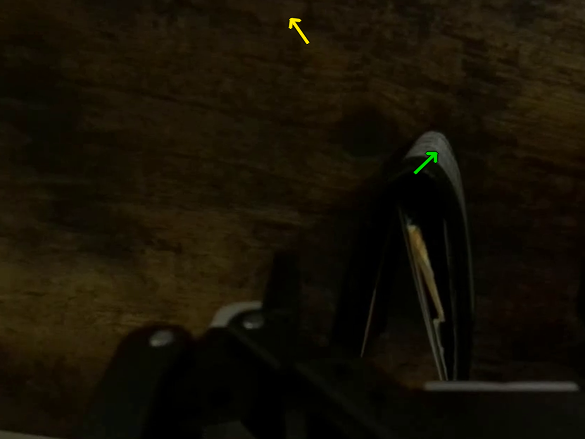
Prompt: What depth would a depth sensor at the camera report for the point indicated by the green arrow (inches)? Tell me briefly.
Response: 8.3 inches, roughly.

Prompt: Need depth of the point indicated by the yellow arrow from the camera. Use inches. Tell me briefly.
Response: The camera is 9.8 inches from the point indicated by the yellow arrow.

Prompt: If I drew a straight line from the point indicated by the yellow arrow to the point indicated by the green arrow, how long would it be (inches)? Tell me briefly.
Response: It comes to 3.9 inches.

